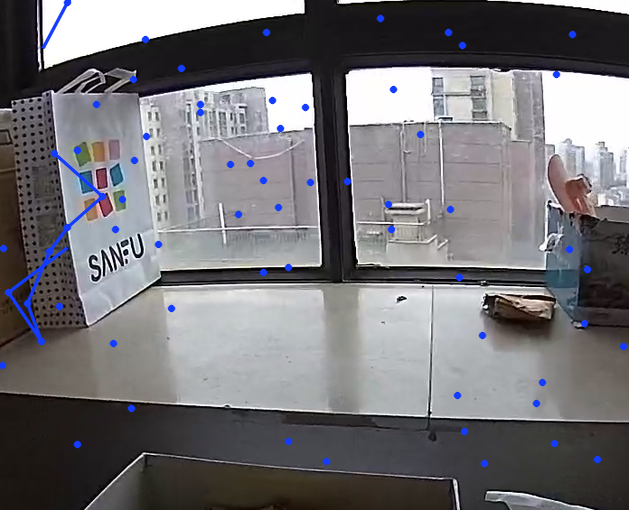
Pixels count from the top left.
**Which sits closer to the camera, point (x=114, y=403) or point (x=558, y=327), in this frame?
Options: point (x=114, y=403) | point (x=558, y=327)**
point (x=114, y=403)

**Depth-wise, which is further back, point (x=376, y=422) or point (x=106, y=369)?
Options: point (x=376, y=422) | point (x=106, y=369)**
point (x=106, y=369)

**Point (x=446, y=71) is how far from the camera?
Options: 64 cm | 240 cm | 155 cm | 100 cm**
100 cm

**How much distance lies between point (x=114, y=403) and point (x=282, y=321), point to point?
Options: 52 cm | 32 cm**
32 cm

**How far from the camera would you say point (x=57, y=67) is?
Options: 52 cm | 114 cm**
114 cm

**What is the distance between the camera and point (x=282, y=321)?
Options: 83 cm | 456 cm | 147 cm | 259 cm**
83 cm

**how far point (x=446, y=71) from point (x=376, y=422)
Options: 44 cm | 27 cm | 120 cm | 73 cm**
73 cm

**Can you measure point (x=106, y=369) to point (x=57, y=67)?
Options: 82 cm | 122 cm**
82 cm

